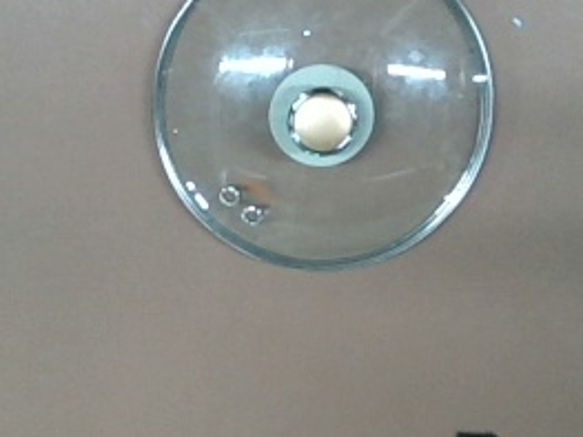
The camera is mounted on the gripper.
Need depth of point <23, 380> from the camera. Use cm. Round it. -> ~67 cm
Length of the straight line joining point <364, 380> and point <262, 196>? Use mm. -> ~163 mm
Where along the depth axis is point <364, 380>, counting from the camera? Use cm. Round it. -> ~67 cm
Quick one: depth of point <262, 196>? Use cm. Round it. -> ~63 cm
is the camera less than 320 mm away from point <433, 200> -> nope
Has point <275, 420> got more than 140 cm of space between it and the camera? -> nope
